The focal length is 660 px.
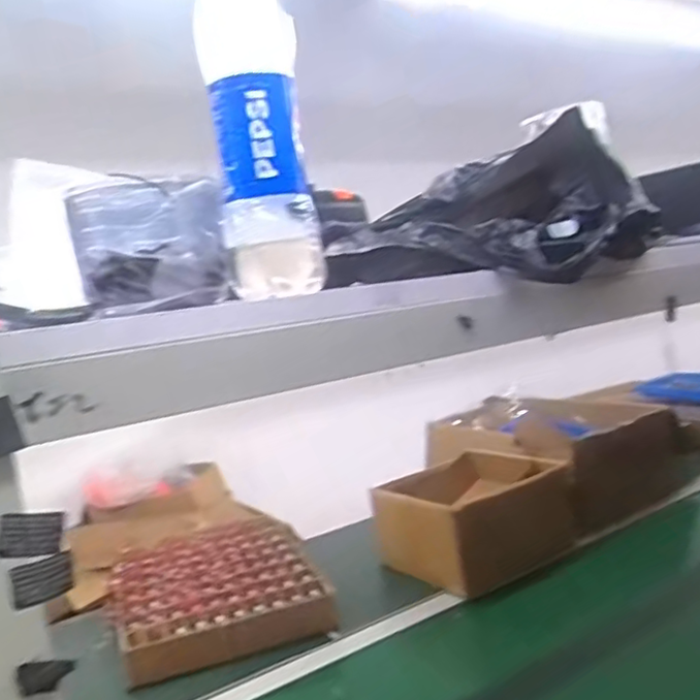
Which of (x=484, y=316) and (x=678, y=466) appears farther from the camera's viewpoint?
(x=678, y=466)

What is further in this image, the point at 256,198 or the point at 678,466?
the point at 678,466

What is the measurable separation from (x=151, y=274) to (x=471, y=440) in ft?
3.110

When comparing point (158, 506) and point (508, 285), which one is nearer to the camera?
point (508, 285)

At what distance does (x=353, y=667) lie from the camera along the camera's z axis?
97.2 centimetres

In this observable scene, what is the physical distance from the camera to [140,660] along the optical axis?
0.887 m

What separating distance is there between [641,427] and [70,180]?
1.195 m

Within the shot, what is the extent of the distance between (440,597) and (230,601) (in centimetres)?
31.6

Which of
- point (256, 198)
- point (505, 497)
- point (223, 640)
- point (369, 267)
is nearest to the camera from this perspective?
point (256, 198)

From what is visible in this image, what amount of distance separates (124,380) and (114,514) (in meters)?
1.890

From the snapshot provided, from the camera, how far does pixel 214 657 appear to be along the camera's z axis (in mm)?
920

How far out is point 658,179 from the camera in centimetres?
82.4

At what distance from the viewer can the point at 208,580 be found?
3.529 ft

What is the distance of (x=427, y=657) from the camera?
3.385ft

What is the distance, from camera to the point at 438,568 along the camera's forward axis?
1.063 meters

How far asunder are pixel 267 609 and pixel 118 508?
1277 mm

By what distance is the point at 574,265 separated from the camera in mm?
469

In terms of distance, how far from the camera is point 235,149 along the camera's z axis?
1.411 feet

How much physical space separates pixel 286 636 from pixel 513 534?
39.4 cm

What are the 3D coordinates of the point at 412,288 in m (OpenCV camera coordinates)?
(0.043, -0.042, 0.456)

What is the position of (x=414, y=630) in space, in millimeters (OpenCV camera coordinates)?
(98, 424, 1007)

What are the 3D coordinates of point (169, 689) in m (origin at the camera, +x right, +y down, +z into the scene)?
(-0.243, 0.457, 0.896)

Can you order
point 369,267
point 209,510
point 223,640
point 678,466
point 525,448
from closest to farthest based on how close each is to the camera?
point 369,267 → point 223,640 → point 525,448 → point 678,466 → point 209,510
